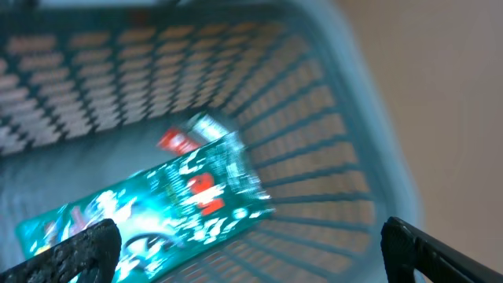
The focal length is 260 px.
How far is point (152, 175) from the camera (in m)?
0.35
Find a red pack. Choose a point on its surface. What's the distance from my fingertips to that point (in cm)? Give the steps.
Where the fingertips would meet: at (249, 232), depth ≈ 9.5 cm
Red pack: at (175, 142), depth ≈ 41.0 cm
Forward = object depth - fingertip depth = 41.0 - 9.5 = 31.5 cm
Right of the fingertips ≈ -12.2 cm
Down from the fingertips ≈ -3.3 cm
Total distance = √(forward² + right² + down²) = √(31.5² + (-12.2)² + (-3.3)²) = 33.9 cm
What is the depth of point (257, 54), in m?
0.33
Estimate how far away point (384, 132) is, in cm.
27.0
